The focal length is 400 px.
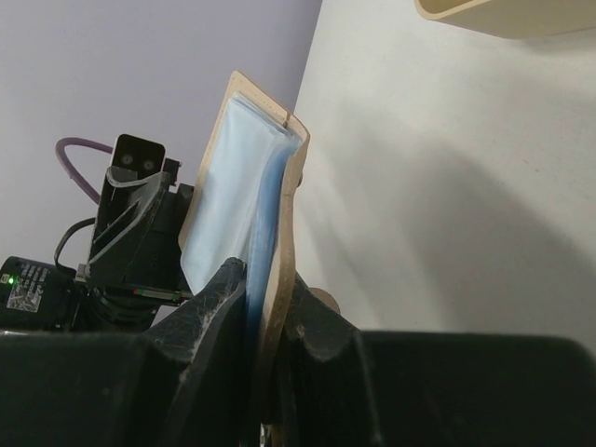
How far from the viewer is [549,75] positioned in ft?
0.508

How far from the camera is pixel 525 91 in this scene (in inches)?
6.49

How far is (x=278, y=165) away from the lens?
119mm

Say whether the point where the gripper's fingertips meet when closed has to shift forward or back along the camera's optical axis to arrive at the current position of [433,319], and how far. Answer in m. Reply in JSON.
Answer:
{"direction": "forward", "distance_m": 0.049}

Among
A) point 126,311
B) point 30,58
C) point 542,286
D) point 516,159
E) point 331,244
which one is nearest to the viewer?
point 542,286

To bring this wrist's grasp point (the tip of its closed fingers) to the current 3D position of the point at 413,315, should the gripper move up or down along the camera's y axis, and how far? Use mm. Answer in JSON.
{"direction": "down", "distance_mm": 30}

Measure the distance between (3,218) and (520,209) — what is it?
775 millimetres

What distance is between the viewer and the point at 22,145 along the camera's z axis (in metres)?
0.604

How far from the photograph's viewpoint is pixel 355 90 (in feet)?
1.148

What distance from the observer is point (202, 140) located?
0.646 metres

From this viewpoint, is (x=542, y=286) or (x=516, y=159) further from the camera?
(x=516, y=159)

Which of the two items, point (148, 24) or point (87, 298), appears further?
point (148, 24)

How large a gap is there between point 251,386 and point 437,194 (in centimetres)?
15.4

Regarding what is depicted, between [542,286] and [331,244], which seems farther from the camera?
[331,244]

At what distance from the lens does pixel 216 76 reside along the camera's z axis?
0.603m

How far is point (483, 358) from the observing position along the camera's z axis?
34mm

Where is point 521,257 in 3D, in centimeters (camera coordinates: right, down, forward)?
(8.2, 1.2, 15.4)

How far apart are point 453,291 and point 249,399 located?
0.412 ft

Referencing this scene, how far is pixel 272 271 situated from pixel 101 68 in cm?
60.3

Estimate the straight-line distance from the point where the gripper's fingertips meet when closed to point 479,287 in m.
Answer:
0.093

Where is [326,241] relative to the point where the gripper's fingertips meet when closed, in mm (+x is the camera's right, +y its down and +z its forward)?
(39, -1, 214)

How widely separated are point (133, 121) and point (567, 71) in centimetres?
59.6

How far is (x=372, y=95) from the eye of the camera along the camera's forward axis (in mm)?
315

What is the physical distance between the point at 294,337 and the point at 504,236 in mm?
118

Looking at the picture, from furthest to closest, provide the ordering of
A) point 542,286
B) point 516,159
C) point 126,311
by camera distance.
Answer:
1. point 126,311
2. point 516,159
3. point 542,286

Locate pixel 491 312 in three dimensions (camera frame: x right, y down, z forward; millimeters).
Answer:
(75, 35, 164)

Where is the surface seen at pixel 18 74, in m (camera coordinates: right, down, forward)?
(-0.414, -0.221, 0.556)
